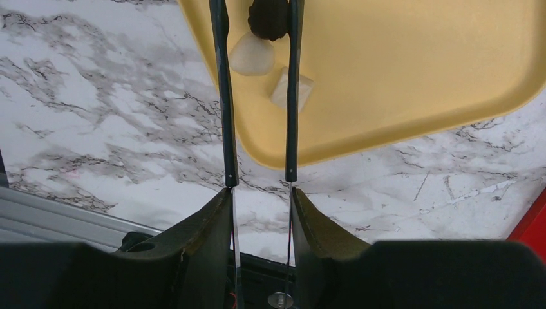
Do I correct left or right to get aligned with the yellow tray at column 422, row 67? right
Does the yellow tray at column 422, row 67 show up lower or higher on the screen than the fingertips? higher
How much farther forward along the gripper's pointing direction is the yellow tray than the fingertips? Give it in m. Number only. 0.093
